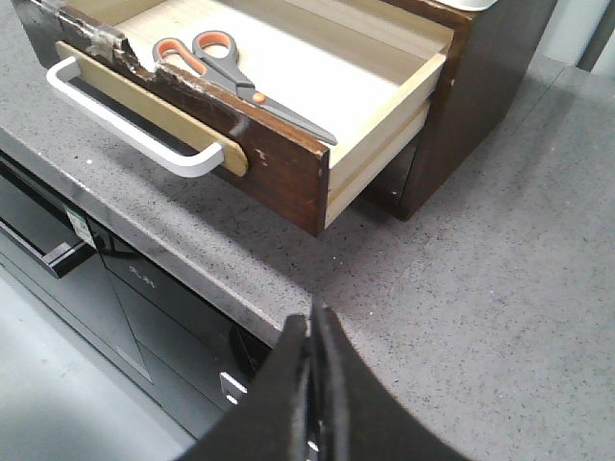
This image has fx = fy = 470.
(1) Are the camera and the spot at (524, 48) separated by more than 100 cm?
Solution: no
(2) How far back from the lens is the spot at (560, 390)? Use a full sentence.
Solution: The camera is separated from the spot at (560, 390) by 37.2 cm.
(3) If you measured from the camera, would the spot at (62, 204) or the spot at (490, 91) be closer? Use a full sentence.
Solution: Of the spot at (62, 204) and the spot at (490, 91), the shallower in depth is the spot at (490, 91).
(4) What is the true 3D distance from the spot at (73, 411) to the spot at (129, 185)? Use a full sentence.
Solution: The straight-line distance between the spot at (73, 411) and the spot at (129, 185) is 96.3 cm.
(5) Pick the farther one: the spot at (524, 422) or the spot at (129, 185). Use a full sentence.
Solution: For the spot at (524, 422) versus the spot at (129, 185), the deeper object is the spot at (129, 185).
(6) The spot at (73, 411) — depth? Use a full sentence.
Solution: The spot at (73, 411) is at a depth of 119.7 cm.
(7) How far is it from the spot at (490, 91) over to the spot at (62, 204)? Use a full sentence.
Solution: Between the spot at (490, 91) and the spot at (62, 204), the distance is 52.5 cm.
